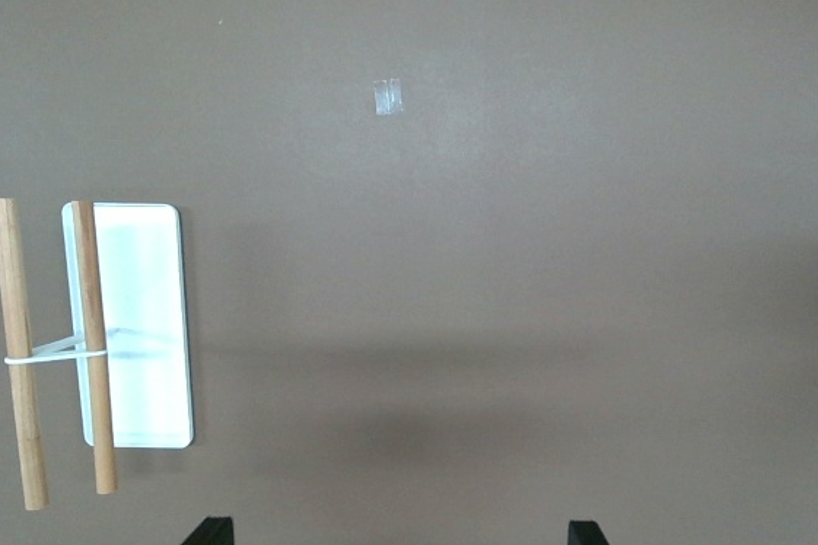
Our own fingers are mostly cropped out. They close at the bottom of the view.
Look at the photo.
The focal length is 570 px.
the wooden stick located at (x=8, y=242) left or right of hand: left
jaw tips to the wooden stick located at (x=8, y=242) forward along the gripper's axis: 251 millimeters
Image-frame vertical shift to point the gripper at the wooden stick located at (x=8, y=242): up
